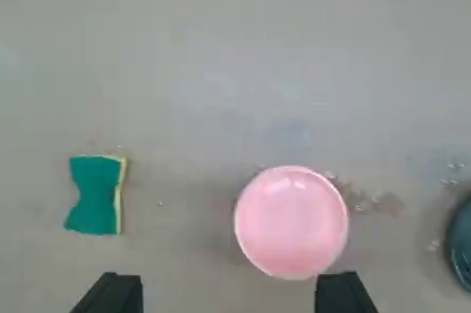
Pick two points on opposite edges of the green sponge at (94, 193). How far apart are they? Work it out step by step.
True size ≈ 10.5 cm
Edge pixels: (92, 233), (97, 156)
Size in the image = sqrt((97 - 92)^2 + (233 - 156)^2) = 77 px
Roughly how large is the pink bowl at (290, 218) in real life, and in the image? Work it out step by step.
True size ≈ 14.2 cm
Edge pixels: (250, 181), (331, 263)
Size in the image = sqrt((331 - 250)^2 + (263 - 181)^2) = 115 px
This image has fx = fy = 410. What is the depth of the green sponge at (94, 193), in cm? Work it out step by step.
Distance from the camera = focal length * true size / size in the image = 410 * 10.5 / 77 = 55.9 cm
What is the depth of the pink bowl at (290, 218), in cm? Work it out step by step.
Distance from the camera = focal length * true size / size in the image = 410 * 14.2 / 115 = 50.6 cm
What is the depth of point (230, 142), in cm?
53.7
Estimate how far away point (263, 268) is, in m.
0.495
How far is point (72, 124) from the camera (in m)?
0.541
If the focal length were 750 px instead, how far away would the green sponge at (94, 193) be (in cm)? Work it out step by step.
Distance from the camera = focal length * true size / size in the image = 750 * 10.5 / 77 = 102.3 cm
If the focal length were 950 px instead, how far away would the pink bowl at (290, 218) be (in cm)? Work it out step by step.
Distance from the camera = focal length * true size / size in the image = 950 * 14.2 / 115 = 117.3 cm
